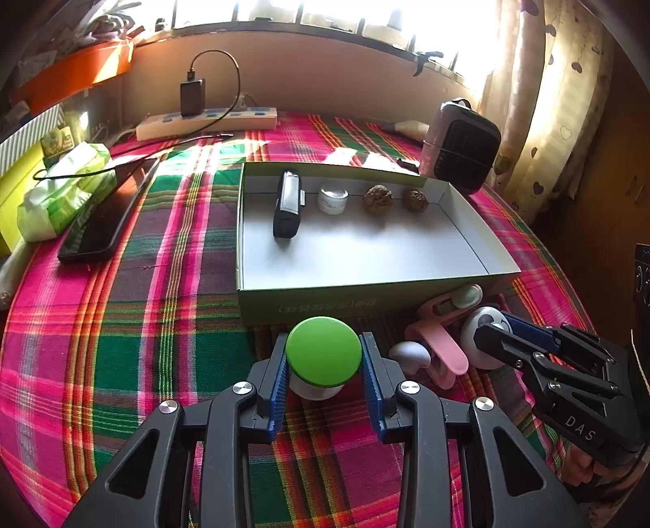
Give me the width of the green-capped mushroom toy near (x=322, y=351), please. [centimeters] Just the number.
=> 3.2
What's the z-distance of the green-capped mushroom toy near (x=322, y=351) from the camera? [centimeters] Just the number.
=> 10.1
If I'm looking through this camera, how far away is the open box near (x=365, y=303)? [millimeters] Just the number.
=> 151
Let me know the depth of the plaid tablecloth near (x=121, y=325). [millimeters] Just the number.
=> 121
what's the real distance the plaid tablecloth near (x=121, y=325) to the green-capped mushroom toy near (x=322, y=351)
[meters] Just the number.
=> 0.133
